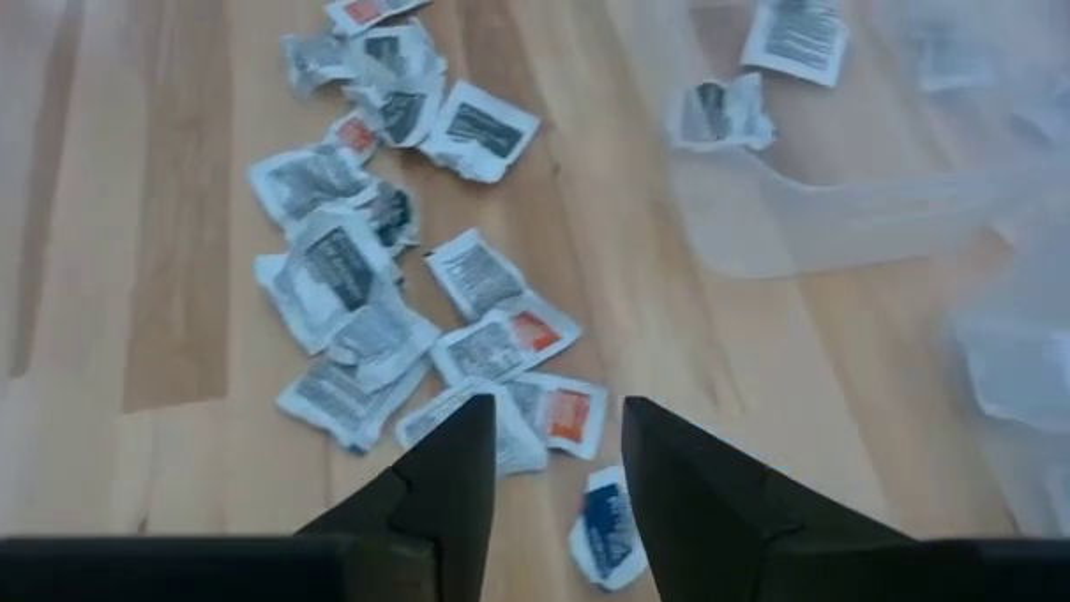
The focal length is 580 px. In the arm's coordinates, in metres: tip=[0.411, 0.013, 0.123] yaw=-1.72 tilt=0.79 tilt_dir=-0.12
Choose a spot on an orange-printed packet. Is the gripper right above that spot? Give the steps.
Orange-printed packet: at (562, 403)
Spot straight below the gripper: (541, 503)
Error right in the image ≈ 0.010 m
Error up in the image ≈ 0.040 m
Image right, in the arm's axes = (cos(yaw), sin(yaw)) = (cos(-1.72), sin(-1.72)) = (-0.149, -0.989)
Image up, in the arm's axes = (-sin(yaw), cos(yaw)) = (0.989, -0.149)
Move = error right · image right + error up · image up = 0.010 · (-0.149, -0.989) + 0.040 · (0.989, -0.149) = (0.038, -0.016) m
Target = tip + move = (0.411, 0.013) + (0.038, -0.016) = (0.449, -0.003) m
Length of the move = √(0.038² + (-0.016)²) = 0.041 m
Lined up (within 0.02 m)? 0.041 ≥ 0.02, so no
